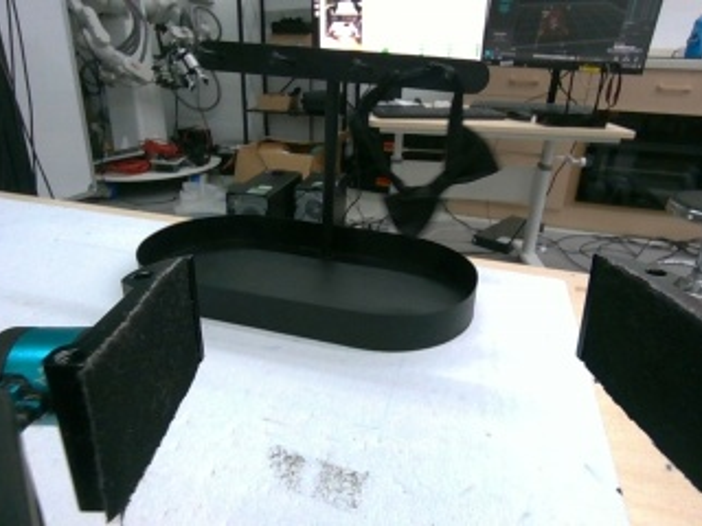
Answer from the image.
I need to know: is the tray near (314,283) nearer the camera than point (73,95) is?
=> Yes
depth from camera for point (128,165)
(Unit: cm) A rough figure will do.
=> About 269 centimetres
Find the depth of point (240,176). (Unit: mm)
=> About 2812 millimetres
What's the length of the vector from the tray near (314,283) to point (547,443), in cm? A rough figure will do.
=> About 23 centimetres
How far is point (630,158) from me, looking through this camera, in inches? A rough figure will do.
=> About 91 inches
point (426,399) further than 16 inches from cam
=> No
